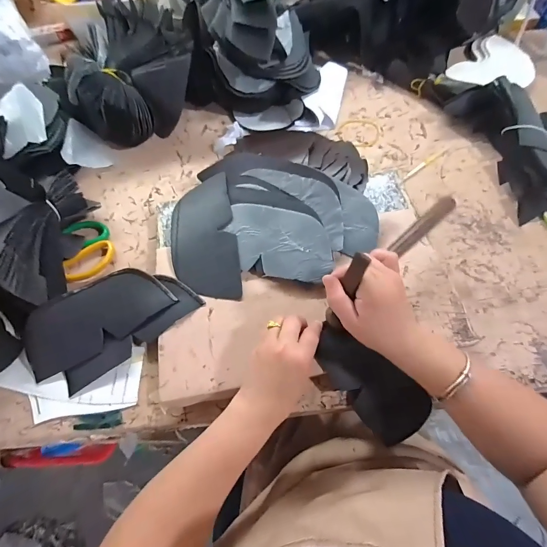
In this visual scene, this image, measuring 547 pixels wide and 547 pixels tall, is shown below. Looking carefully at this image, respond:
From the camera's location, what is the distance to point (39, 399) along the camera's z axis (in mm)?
391

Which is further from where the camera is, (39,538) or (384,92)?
(39,538)

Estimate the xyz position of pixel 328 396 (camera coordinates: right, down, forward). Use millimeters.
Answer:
(68, 152, 393)

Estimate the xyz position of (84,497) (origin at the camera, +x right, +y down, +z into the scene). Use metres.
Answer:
(-0.557, 0.660, 0.936)

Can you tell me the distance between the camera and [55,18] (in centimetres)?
72.0

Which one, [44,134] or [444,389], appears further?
[44,134]

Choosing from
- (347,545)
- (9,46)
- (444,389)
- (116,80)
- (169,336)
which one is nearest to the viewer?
(347,545)

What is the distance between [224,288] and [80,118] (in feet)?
1.335

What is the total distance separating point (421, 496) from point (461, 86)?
0.663 m

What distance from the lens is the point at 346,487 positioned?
0.330m

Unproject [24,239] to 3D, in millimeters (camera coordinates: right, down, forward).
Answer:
(-307, -42, 391)

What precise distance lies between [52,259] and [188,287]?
18.3 cm

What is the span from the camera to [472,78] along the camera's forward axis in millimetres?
651

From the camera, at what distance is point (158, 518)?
28.5cm

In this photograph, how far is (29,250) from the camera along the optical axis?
0.392m

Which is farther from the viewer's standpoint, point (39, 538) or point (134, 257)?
point (39, 538)

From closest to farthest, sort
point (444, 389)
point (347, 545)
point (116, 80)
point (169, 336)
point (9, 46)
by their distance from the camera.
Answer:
1. point (347, 545)
2. point (444, 389)
3. point (169, 336)
4. point (116, 80)
5. point (9, 46)

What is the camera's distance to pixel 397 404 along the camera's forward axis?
39.7 cm

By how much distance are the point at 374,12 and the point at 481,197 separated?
0.407 metres

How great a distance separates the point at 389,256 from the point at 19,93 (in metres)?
0.610

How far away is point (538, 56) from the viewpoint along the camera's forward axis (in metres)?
0.697

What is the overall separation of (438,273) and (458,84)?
407 millimetres

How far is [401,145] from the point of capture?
22.88 inches
